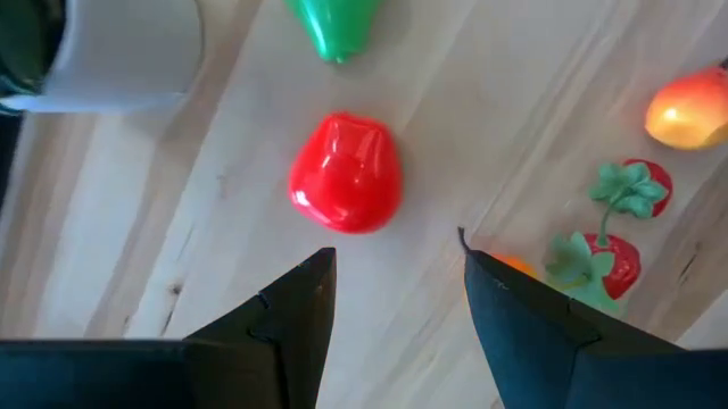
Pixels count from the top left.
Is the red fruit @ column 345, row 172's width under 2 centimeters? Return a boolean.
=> False
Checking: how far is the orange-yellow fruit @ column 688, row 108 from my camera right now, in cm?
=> 14.3 centimeters
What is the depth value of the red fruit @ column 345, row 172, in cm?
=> 16.2 centimeters
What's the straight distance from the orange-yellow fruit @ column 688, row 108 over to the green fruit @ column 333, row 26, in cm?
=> 14.6 centimeters
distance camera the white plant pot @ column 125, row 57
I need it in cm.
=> 13.5 centimeters
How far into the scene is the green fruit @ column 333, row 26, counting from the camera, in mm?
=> 157 millimeters
